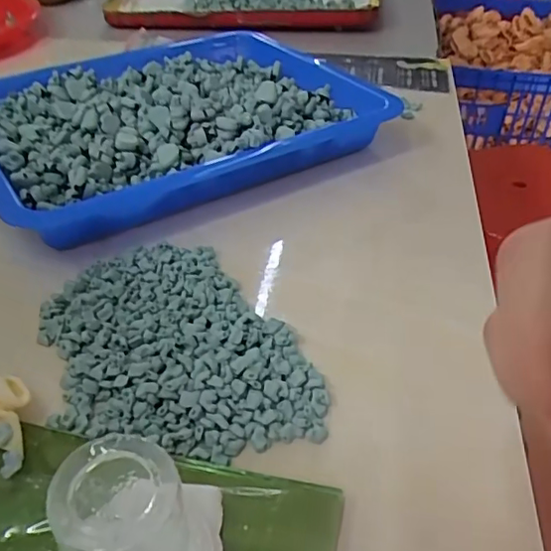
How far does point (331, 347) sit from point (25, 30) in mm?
427

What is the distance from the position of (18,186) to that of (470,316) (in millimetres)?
205

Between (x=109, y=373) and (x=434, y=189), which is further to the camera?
(x=434, y=189)

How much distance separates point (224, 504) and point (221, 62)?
322 millimetres

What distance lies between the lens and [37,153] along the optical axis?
0.909 feet

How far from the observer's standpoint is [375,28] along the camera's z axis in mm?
491

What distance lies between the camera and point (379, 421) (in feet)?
0.604

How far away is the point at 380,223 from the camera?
270 mm

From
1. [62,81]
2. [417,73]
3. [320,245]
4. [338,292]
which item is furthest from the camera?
[417,73]

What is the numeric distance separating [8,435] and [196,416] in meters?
0.056

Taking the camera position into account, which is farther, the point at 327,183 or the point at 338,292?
the point at 327,183

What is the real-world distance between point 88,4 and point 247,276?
1.523 feet

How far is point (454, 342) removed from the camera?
8.28 inches

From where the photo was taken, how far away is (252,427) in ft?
0.582

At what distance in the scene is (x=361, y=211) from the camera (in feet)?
0.906

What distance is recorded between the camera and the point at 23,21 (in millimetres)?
495

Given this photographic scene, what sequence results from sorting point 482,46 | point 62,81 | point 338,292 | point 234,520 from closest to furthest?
1. point 234,520
2. point 338,292
3. point 62,81
4. point 482,46

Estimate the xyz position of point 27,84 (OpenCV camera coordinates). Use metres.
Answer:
(-0.149, -0.114, 0.339)

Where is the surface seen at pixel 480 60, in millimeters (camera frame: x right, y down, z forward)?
(664, -699, 1904)

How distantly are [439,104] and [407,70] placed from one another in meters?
0.061

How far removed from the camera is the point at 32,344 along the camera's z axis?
0.686 ft

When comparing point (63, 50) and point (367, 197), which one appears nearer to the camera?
point (367, 197)

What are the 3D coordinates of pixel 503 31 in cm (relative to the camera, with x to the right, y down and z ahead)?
(76.3, -81.6, 196.8)
